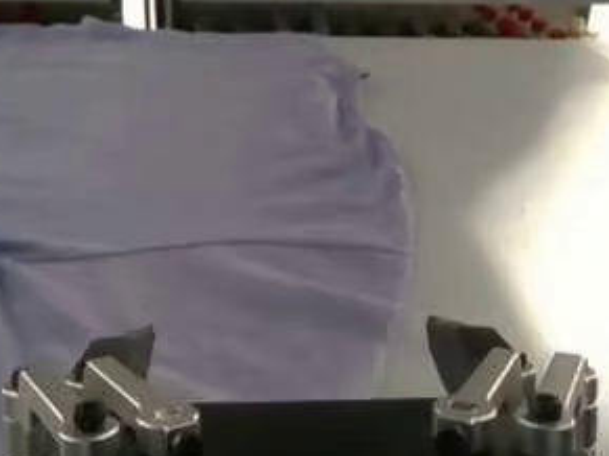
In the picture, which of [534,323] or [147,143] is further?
[147,143]

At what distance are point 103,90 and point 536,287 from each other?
1.096 ft

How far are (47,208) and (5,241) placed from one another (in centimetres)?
4.1

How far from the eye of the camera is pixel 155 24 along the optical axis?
3.433 feet

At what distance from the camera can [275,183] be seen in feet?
1.321

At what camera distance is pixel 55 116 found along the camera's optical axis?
1.513 ft

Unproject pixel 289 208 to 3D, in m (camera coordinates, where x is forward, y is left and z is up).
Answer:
(0.381, 0.009, 0.011)

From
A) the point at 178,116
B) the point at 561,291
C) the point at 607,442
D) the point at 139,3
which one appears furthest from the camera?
the point at 139,3

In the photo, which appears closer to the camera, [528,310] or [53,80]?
[528,310]

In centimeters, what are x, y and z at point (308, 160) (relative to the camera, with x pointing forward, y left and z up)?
(42.9, -0.2, 4.2)

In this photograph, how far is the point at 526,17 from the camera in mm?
1370

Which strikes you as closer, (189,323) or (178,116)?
(189,323)

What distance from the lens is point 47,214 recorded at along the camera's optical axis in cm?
35.9

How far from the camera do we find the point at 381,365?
0.923ft

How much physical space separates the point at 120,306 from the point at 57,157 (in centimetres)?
15.5

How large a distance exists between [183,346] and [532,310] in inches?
6.20

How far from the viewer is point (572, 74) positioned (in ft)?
1.938

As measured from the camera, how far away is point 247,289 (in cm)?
31.3

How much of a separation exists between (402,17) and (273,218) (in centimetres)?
115.2

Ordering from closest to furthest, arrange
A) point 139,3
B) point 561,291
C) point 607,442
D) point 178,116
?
point 607,442
point 561,291
point 178,116
point 139,3

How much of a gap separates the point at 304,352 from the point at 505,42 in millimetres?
475

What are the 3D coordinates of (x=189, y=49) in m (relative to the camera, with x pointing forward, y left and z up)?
(0.585, 0.099, 0.154)

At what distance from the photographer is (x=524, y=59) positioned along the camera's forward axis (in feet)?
2.021
